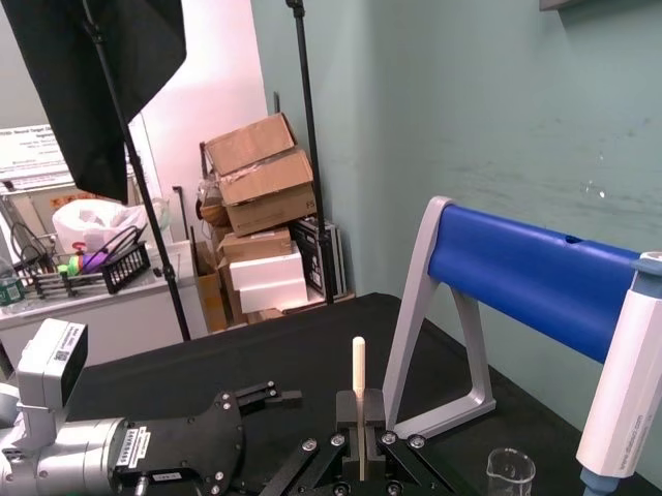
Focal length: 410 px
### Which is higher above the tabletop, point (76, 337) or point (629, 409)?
point (76, 337)

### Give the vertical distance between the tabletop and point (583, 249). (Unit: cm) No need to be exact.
27

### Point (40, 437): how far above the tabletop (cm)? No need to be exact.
17

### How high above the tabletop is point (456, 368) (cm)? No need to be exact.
0

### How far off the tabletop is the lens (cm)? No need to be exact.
37

